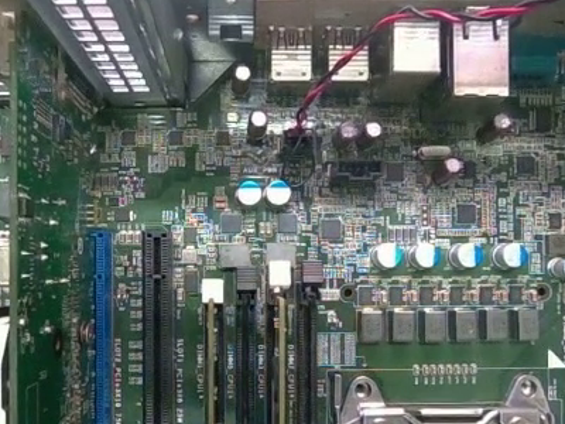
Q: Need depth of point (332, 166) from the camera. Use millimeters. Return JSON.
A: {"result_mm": 188}
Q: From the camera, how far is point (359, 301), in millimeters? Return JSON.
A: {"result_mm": 188}
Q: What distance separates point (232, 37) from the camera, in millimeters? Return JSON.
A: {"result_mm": 172}
